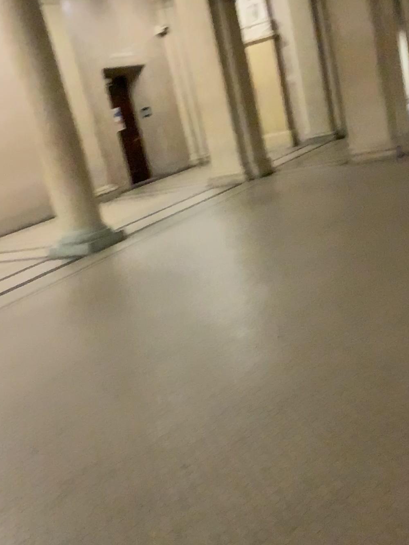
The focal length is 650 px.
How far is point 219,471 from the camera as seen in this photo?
2.59 m

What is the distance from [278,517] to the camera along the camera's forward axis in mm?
2222

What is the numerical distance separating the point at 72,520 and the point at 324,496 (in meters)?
0.96

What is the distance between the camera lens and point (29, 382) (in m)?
4.12

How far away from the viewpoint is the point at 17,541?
2449 mm

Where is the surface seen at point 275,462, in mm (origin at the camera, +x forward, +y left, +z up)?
(2564, -278, -750)

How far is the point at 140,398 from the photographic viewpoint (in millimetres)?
3496

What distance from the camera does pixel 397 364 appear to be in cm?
316

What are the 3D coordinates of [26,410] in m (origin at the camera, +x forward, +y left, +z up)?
(3.69, 1.00, -0.77)

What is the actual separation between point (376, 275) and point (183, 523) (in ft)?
9.00

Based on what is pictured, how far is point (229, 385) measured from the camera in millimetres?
3385

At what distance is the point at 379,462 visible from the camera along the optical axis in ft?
7.85

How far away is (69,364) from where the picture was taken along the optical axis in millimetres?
4292

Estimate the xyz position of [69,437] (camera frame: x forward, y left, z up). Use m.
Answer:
(3.21, 0.66, -0.81)
